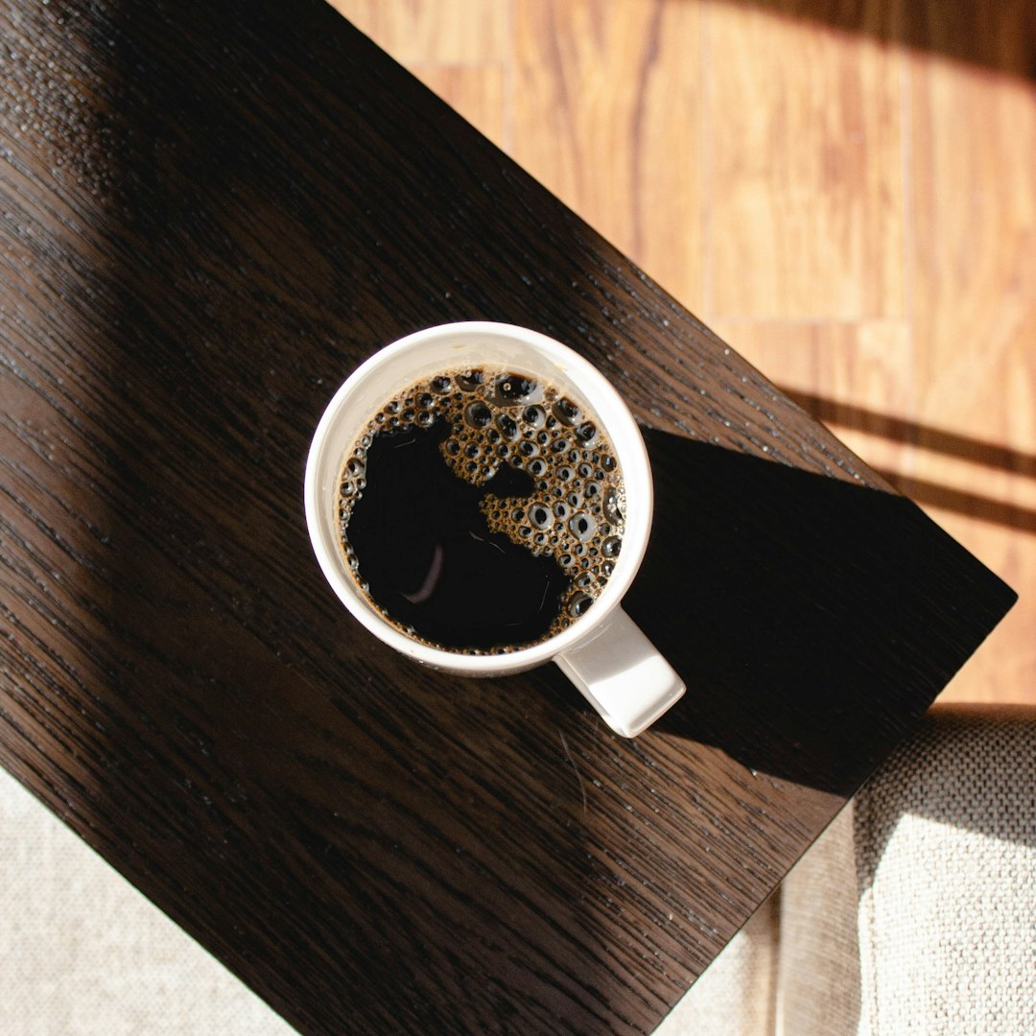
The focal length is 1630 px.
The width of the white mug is 0.085 m.
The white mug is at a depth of 0.408 m.
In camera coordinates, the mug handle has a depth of 0.413 m.
